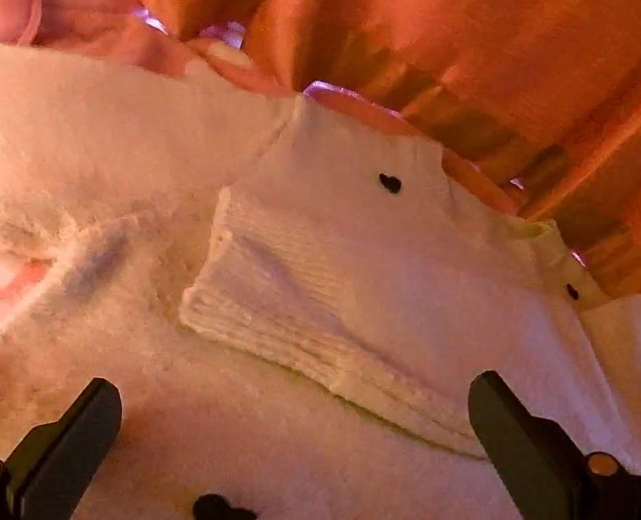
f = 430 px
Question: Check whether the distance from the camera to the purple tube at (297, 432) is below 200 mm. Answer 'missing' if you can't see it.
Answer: missing

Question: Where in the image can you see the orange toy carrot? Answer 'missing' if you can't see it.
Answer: missing

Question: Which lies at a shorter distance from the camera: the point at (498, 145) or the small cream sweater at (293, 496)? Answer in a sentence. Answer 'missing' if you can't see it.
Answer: That's the small cream sweater at (293, 496).

